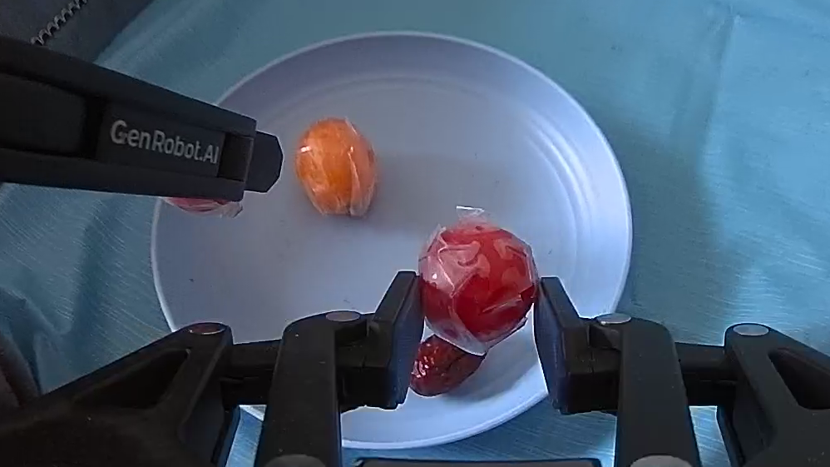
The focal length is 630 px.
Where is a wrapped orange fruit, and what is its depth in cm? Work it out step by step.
Pixel: (336, 167)
Edge pixels: (335, 117), (335, 215)
Apparent size = 215 - 117 = 98 px
Physical size: about 4.1 cm
Depth = focal length * physical size / apparent size = 630 * 4.1 / 98 = 26.4 cm
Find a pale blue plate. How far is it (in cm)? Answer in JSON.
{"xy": [552, 136], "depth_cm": 28.2}
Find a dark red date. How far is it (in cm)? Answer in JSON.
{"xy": [444, 365], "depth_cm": 21.2}
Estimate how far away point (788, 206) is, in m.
0.280
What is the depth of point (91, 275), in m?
0.234
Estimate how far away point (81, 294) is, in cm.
22.8
